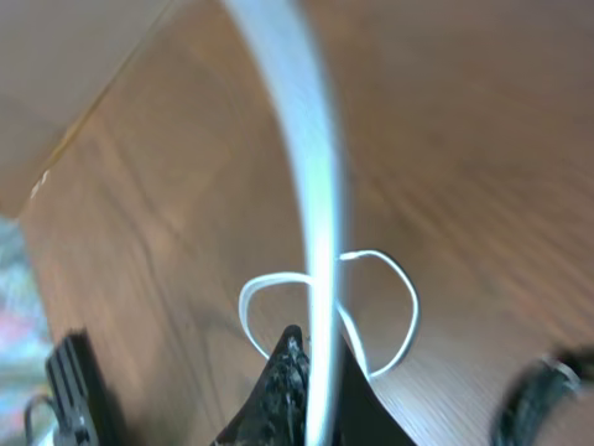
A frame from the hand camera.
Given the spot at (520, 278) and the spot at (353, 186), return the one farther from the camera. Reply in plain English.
The spot at (353, 186).

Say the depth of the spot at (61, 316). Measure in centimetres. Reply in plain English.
It's 59.0cm away.

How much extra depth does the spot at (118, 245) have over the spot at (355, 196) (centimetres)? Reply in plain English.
Around 18.1cm, I think.

